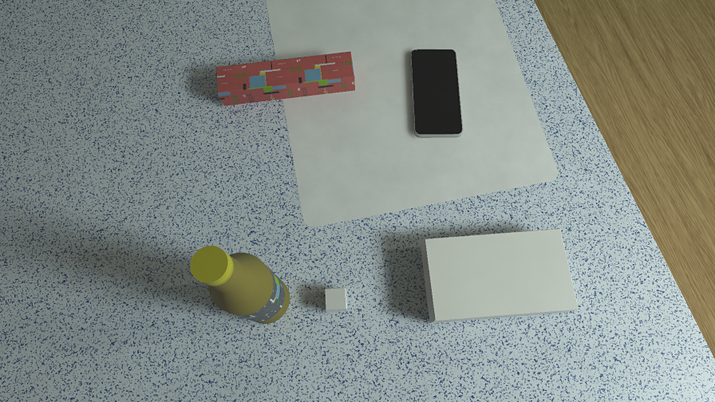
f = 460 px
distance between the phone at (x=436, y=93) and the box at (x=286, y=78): 21.5 cm.
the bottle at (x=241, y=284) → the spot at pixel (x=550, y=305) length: 35.4 cm.
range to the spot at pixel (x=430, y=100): 66.7 cm.
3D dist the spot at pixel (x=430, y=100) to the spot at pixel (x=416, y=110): 2.6 cm.
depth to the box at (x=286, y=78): 64.9 cm.
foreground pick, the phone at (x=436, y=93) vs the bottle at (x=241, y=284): The bottle.
